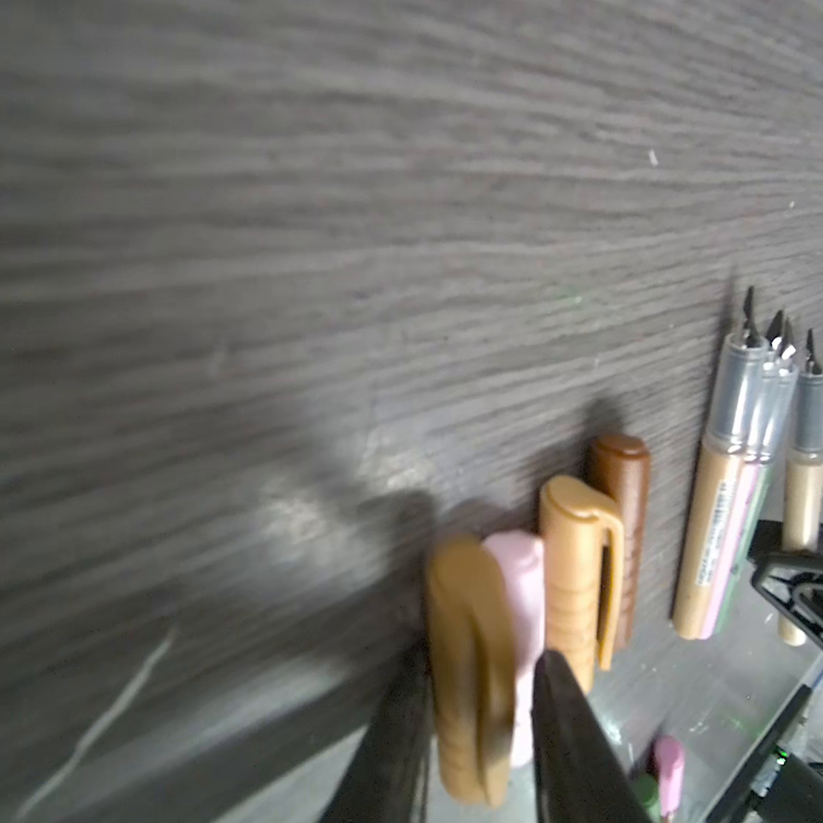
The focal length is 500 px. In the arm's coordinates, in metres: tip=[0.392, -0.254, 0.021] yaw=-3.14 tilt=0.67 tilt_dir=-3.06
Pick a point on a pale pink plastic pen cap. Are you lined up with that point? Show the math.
Pale pink plastic pen cap: at (516, 548)
Where the gripper would land if it went straight down: (474, 687)
Error right in the picture ≈ 0.011 m
Error up in the picture ≈ 0.024 m
Picture right, in the arm's axes = (cos(yaw), sin(yaw)) = (cos(-3.14), sin(-3.14)) = (-1.000, -0.002)
Picture up, in the arm's axes = (-sin(yaw), cos(yaw)) = (0.002, -1.000)
Move = error right × picture right + error up × picture up = 0.011 × (-1.000, -0.002) + 0.024 × (0.002, -1.000) = (-0.011, -0.024) m
Goal = tip + move = (0.392, -0.254) + (-0.011, -0.024) = (0.381, -0.278) m
Distance to move = √((-0.011)² + (-0.024)²) = 0.026 m
Lined up (within 0.02 m)? 0.026 ≥ 0.02, so no
